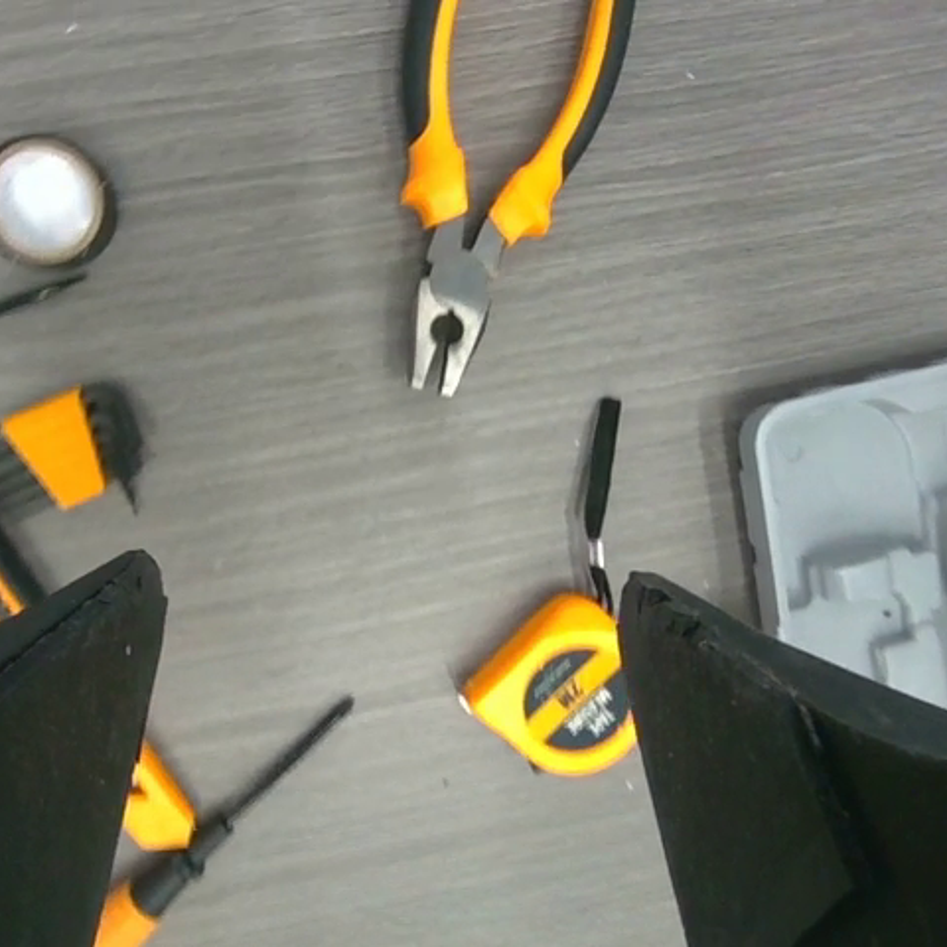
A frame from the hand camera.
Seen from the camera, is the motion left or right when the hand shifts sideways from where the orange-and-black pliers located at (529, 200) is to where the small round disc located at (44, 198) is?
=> left
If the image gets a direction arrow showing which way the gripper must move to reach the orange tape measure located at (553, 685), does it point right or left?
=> right
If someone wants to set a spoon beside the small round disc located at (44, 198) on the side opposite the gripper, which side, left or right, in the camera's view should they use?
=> left
